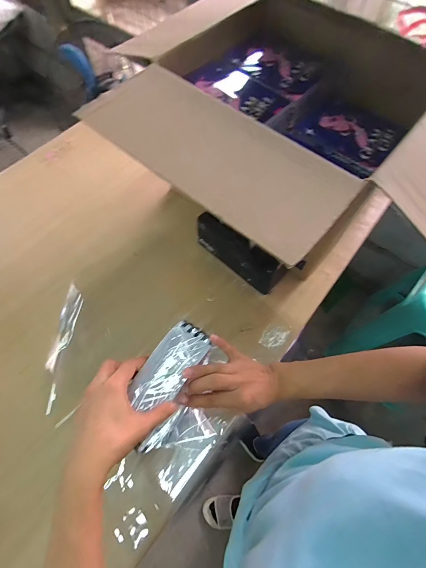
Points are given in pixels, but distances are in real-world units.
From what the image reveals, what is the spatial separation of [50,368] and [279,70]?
0.75 meters

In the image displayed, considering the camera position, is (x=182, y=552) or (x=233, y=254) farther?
(x=182, y=552)

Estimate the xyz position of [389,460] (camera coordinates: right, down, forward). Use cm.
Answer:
(13.1, 13.1, 22.5)

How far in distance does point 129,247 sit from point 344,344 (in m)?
1.19

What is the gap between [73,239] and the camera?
75.0cm

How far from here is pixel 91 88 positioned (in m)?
1.20

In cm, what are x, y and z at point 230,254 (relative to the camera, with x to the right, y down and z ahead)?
(3.7, -6.1, 64.1)

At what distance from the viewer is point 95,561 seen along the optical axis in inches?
10.28

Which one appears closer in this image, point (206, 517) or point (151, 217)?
point (151, 217)

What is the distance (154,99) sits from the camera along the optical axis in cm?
49.0

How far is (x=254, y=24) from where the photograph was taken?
0.67 metres

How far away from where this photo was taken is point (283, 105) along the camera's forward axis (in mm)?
570

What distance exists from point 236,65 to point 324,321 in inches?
53.54

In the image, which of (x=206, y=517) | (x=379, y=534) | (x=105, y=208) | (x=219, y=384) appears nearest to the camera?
(x=379, y=534)

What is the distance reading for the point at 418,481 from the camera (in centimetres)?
19.9

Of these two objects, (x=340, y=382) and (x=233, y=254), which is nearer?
(x=340, y=382)

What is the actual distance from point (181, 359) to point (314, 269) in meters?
0.42

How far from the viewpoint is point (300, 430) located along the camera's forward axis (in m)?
0.50

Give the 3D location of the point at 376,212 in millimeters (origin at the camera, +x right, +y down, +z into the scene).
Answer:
(403, -175, 746)

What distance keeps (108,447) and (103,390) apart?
2.11 inches

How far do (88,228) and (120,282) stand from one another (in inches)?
7.32

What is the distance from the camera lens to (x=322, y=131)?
0.64m

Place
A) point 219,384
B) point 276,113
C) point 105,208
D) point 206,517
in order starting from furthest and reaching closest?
point 206,517 → point 105,208 → point 276,113 → point 219,384
